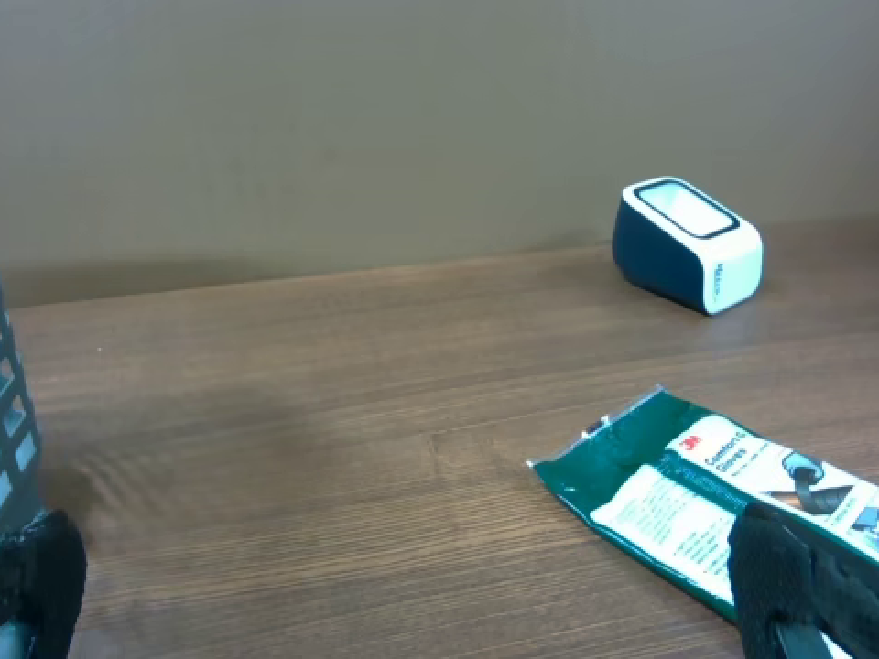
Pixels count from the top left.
Determine the left-right offset of the packet from the fingertips. Roughly is fine.
right: 5 inches
Camera-to-packet range? Roughly is fine.
about 13 inches
